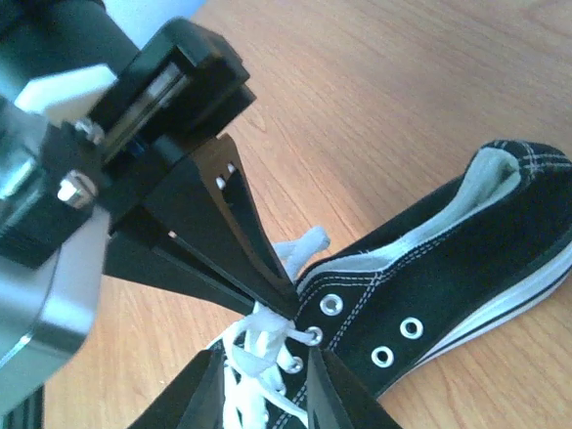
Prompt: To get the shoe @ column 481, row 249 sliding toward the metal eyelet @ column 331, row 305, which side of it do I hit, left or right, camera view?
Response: right

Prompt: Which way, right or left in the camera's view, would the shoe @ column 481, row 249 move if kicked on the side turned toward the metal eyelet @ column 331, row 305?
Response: right

